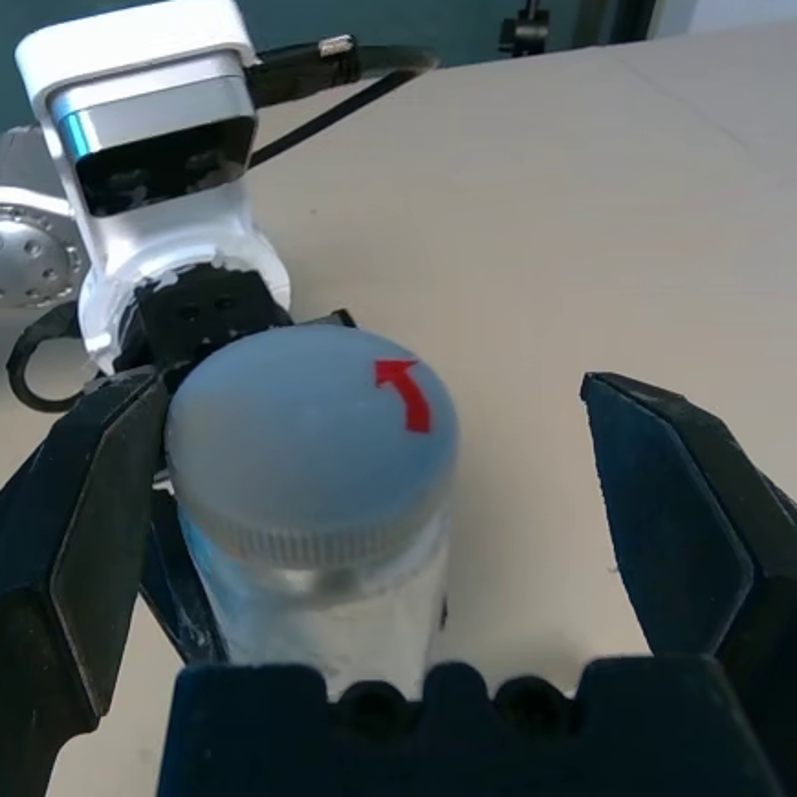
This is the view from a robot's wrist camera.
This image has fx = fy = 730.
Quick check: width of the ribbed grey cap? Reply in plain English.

5.0 centimeters wide.

